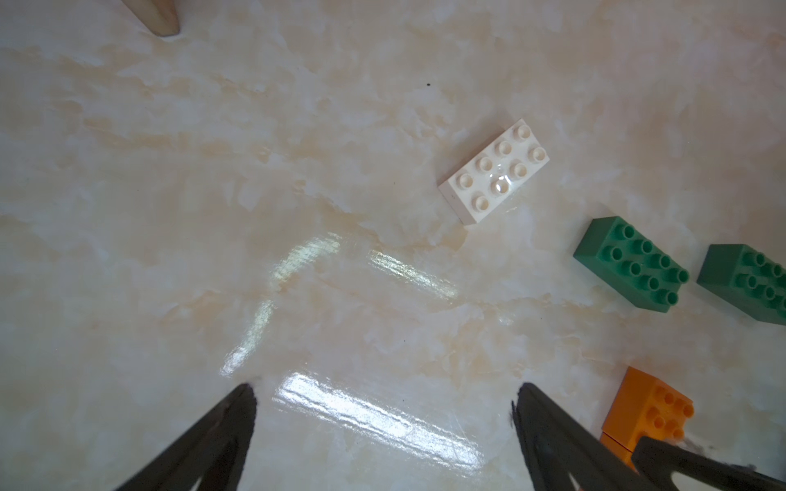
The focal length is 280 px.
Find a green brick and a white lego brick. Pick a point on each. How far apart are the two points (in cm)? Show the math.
Green brick: at (615, 251), depth ≈ 17.9 cm
White lego brick: at (489, 178), depth ≈ 17.1 cm
Gap in the image plane ≈ 9.5 cm
Depth gap = 17.9 - 17.1 = 0.8 cm
Straight-line distance = √(gap in the image plane² + depth gap²) = √(9.5² + 0.8²) = 9.5 cm
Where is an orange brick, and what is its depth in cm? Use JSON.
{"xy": [651, 410], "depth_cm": 18.1}
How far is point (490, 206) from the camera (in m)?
0.171
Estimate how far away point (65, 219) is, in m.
0.158
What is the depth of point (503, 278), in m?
0.190
